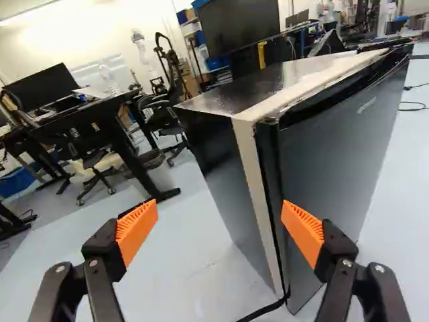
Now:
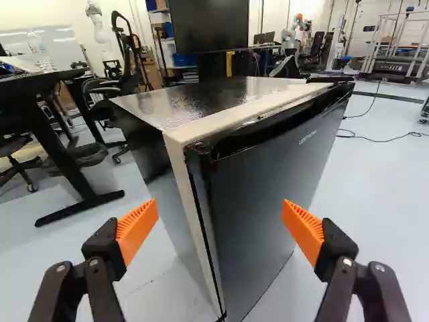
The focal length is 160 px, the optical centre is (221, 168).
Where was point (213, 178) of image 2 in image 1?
[281, 146]
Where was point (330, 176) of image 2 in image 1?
[398, 158]
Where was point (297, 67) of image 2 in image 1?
[340, 41]
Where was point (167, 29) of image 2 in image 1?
[198, 38]
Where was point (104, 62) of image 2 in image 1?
[151, 81]
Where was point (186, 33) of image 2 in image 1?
[216, 37]
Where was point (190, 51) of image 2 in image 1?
[222, 53]
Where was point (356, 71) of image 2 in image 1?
[418, 31]
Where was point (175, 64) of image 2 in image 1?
[209, 68]
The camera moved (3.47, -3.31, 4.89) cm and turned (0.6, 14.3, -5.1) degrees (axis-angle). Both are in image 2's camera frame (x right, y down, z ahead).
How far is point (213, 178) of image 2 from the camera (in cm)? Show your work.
Same point in image 1: (281, 146)
Lens distortion: small
Without the rotation = (281, 146) rotated by (-0.6, -14.3, 5.1) degrees = (240, 152)
Disparity in x = 240 - 213 = 27 px
Pixels from centre = 240 - 221 = 19 px
Depth = (focal length * move right - pixels from centre * move ahead) / disparity = (160 * 3.47 - 19 * 4.89) / 27 = (555.2 - 92.91) / 27 = 462.29 / 27 = 17.1 cm
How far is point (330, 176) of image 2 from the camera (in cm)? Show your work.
Same point in image 1: (398, 158)
Lens distortion: too large to triangulate
Estimated depth ~ 131.6 cm
